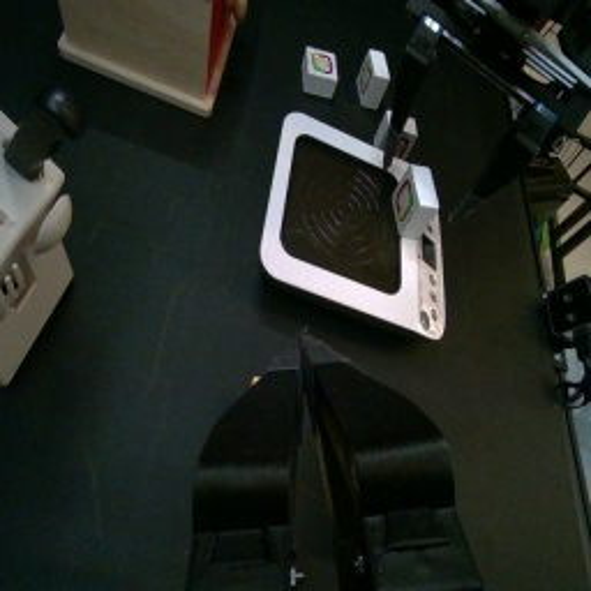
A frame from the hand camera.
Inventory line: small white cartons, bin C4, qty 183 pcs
Input: camera distance: the spot at x=10, y=229 less than the desk at x=139, y=347?
Output: yes
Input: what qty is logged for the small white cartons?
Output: The logged quantity is 183 pcs.
Input: Say the depth of the spot at x=61, y=345. Give it in cm.
Output: around 24.0 centimeters
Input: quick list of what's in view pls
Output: black gripper fingers, white-framed device with buttons, small white boxes, wooden box, part of a white machine, dark table
Input: From the camera, how far is the spot at x=280, y=322? Give it in cm.
Output: around 29.0 centimeters
Input: Please identify which of the spot at x=204, y=70 and the spot at x=218, y=395 is nearest the camera.
Output: the spot at x=218, y=395
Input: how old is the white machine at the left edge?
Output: Can't tell its age from a photo.
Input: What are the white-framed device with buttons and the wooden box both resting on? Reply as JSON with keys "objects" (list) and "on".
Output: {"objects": ["white-framed device", "wooden box"], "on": "dark table"}
